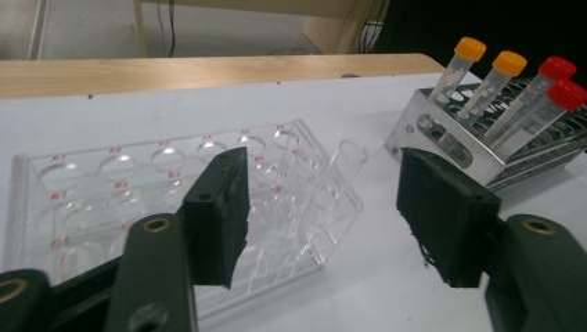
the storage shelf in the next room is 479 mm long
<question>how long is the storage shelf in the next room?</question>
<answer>479 mm</answer>
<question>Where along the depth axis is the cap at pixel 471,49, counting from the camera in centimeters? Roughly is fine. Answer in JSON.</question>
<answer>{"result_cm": 24}</answer>
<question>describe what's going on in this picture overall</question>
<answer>a black two-fingered gripper is open over a white table in what looks like a lab. there's a clear plastic tray with round wells and red labels, with clear tubes around its right side. on the right, a metal rack holds tubes with orange and red tops.</answer>
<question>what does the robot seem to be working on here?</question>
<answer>handling clear lab tubes</answer>
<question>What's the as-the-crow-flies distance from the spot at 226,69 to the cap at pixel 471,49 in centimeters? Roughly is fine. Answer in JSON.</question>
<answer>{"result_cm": 29}</answer>
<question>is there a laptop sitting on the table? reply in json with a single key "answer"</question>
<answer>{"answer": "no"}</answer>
